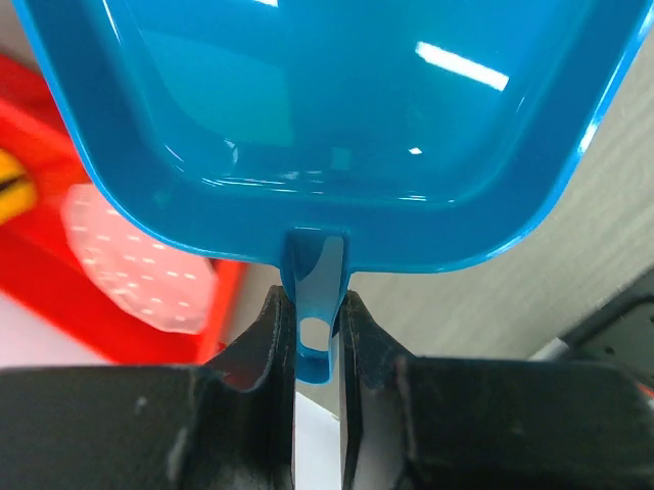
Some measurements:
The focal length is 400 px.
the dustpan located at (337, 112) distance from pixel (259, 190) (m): 0.033
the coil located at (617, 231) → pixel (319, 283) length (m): not in this picture
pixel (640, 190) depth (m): 0.246
